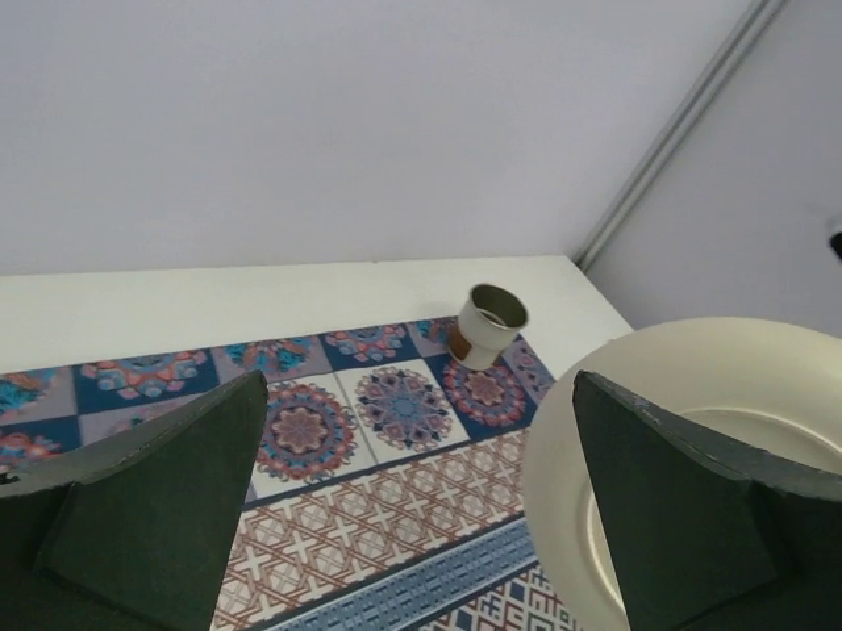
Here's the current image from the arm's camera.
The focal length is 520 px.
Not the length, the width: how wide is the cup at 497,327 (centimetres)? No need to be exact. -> Probably around 7 centimetres.
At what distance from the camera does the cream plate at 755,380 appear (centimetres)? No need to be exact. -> The cream plate at 755,380 sits about 22 centimetres away.
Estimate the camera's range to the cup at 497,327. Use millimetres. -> Close to 582 millimetres.
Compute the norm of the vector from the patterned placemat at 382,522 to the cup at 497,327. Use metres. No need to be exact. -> Somewhere around 0.24 metres.
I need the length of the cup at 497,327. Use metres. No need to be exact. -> About 0.11 metres.
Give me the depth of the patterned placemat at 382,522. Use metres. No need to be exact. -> 0.45 metres from the camera.
